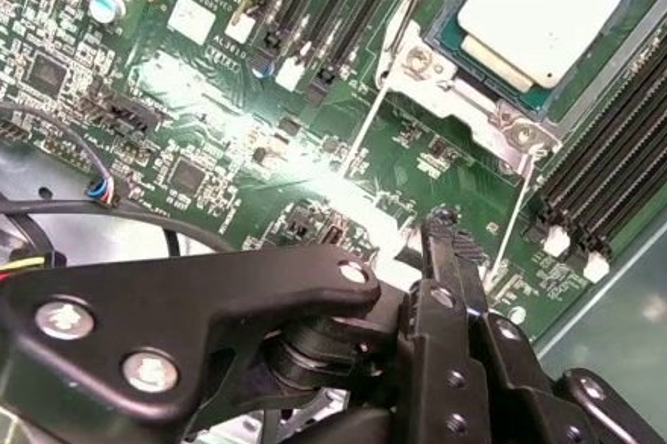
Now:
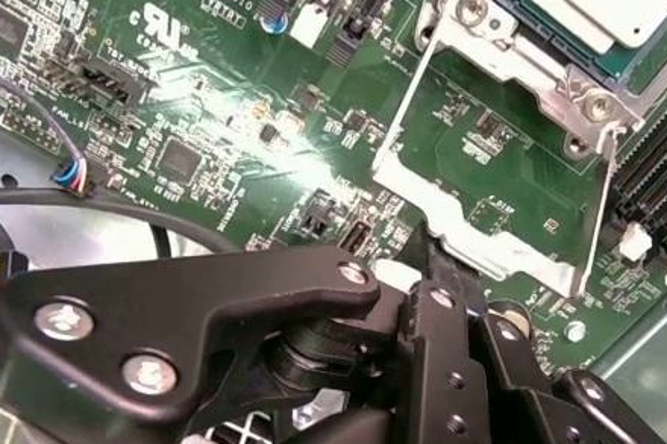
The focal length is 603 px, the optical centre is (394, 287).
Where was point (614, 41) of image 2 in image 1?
[533, 83]
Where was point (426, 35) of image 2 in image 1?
[385, 77]
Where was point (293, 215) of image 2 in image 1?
[280, 221]
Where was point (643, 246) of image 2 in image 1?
[563, 244]
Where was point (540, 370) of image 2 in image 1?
on the gripper
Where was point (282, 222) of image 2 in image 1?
[272, 226]
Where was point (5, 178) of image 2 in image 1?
[42, 190]
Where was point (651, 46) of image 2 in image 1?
[564, 85]
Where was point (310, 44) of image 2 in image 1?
[291, 88]
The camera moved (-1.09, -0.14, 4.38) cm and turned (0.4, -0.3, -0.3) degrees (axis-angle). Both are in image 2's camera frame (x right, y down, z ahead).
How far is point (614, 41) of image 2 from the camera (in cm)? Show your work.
Match in image 1: (533, 83)
Lens distortion: small
Without the rotation = (533, 83) rotated by (-0.4, 0.3, 0.3) degrees = (537, 88)
Disparity in x = 537 − 614 = -77 px
Pixels from centre = 537 − 394 = 143 px
Depth = (focal length × move right − pixels from centre × move ahead) ÷ disparity = (603 × (-1.09) − 143 × 4.38) ÷ (-77) = (-657.27 − 626.34) ÷ (-77) = -1283.61 ÷ (-77) = 16.7 cm
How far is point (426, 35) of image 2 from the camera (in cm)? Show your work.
Match in image 1: (385, 77)
Lens distortion: small
Without the rotation = (385, 77) rotated by (-0.4, 0.3, 0.3) degrees = (389, 82)
Disparity in y = 82 − 35 = 47 px
Pixels from centre = 82 − 287 = -205 px
Depth = (focal length × move down − pixels from centre × move ahead) ÷ disparity = (603 × (-0.14) − (-205) × 4.38) ÷ 47 = (-84.42 − (-897.9)) ÷ 47 = 813.48 ÷ 47 = 17.3 cm
